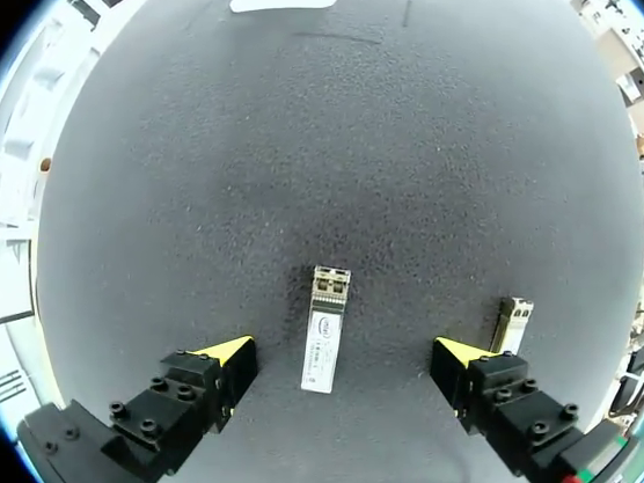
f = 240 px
**How far are the spot at [175, 167] and the optical module at pixel [324, 345] from each other?
A: 21.4 centimeters B: 3.6 centimeters C: 6.5 centimeters D: 11.8 centimeters**
D

**Where along the depth axis is the spot at [313, 121], counting from the camera?
A: 7.1 centimeters B: 10.6 centimeters**
B

**I'd like the distance from the camera to the optical module at pixel [324, 345].
A: 31.7 centimeters B: 9.6 centimeters C: 57.5 centimeters D: 17.4 centimeters**
B

**Range to the spot at [351, 349]?
A: 10.2 centimeters B: 6.4 centimeters**
A

**The spot at [249, 422] closer than 7 centimeters to the lens?
A: No B: Yes**
A

**From the viewpoint of this shot, is the spot at [353, 286] under 4.6 centimeters away?
A: No B: Yes**
A

**Guess how far the spot at [497, 172] is from the lens.
A: 3.2 centimeters B: 1.8 centimeters C: 9.8 centimeters D: 5.6 centimeters**
C

**What's the depth of the spot at [175, 167] in this frame?
A: 11.2 centimeters B: 5.3 centimeters**
A

